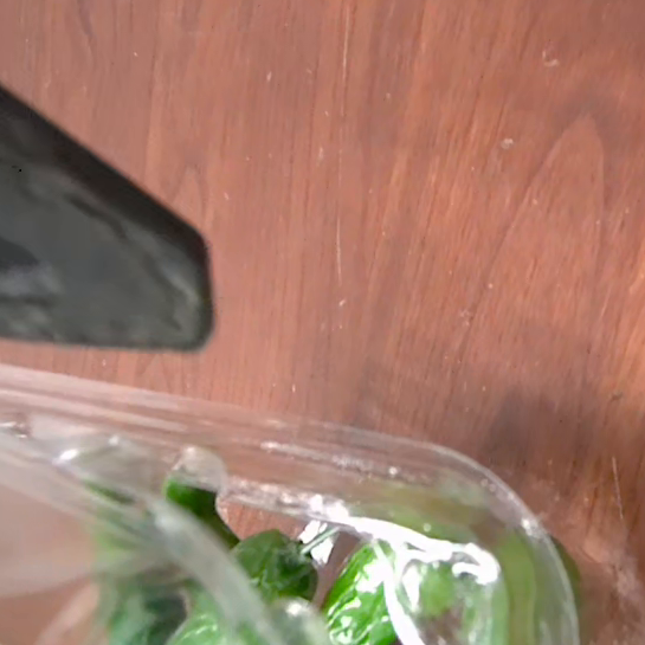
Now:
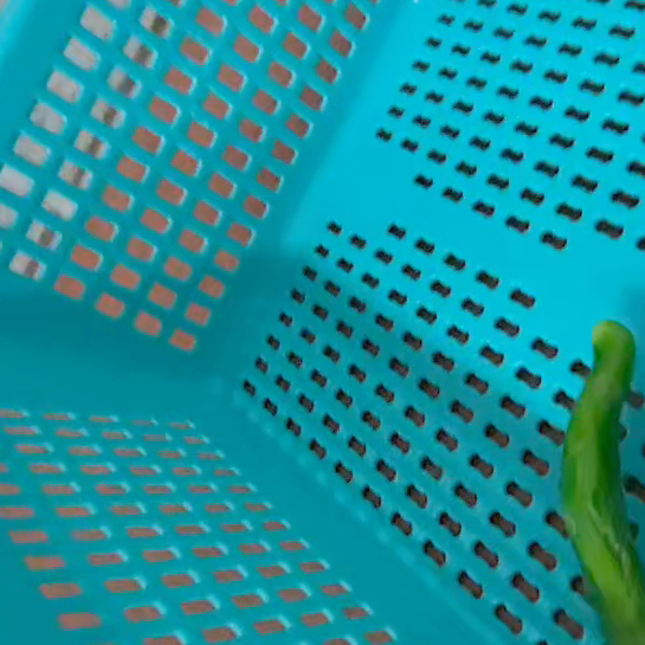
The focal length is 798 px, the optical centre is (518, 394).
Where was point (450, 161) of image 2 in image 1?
out of view
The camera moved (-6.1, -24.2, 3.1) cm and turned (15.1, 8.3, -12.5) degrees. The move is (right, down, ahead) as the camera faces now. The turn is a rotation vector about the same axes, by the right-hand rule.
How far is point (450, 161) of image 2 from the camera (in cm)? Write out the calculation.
Same point in image 1: out of view, so can't triangulate
Depth by eye ≈ 26.4 cm
